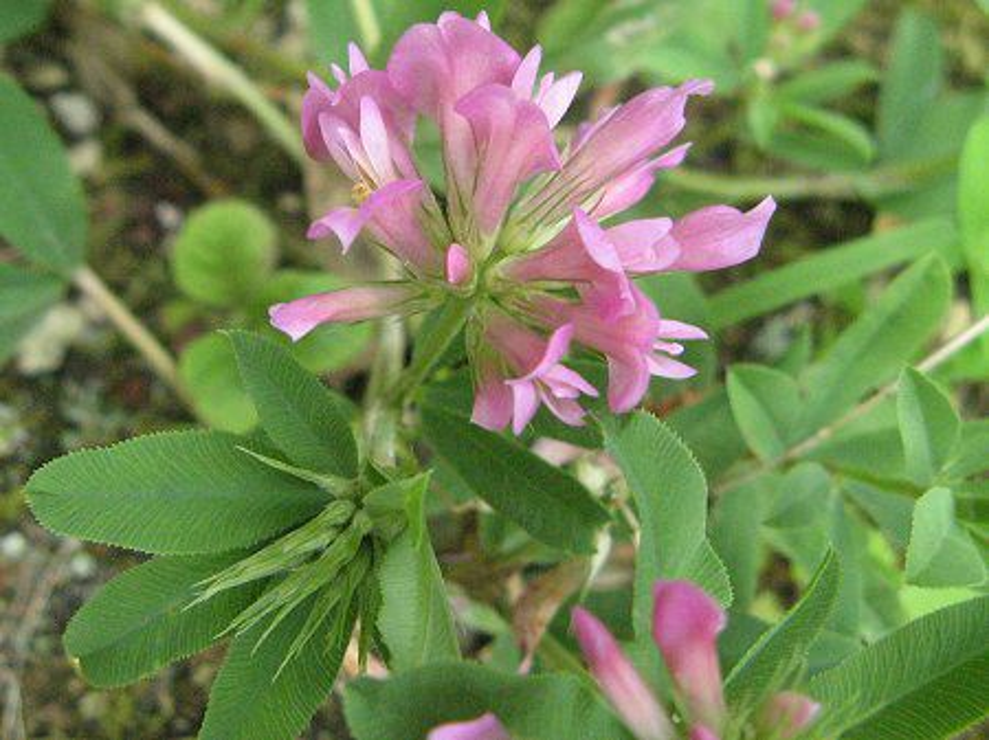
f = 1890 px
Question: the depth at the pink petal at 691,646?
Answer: 15.0 cm

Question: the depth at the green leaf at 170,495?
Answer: 17.2 cm

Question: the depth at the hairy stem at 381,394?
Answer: 20.2 cm

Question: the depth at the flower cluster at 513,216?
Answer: 17.1 cm

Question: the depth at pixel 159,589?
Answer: 17.7 cm

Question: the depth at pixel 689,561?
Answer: 16.7 cm

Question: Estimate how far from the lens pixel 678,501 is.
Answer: 16.7 cm

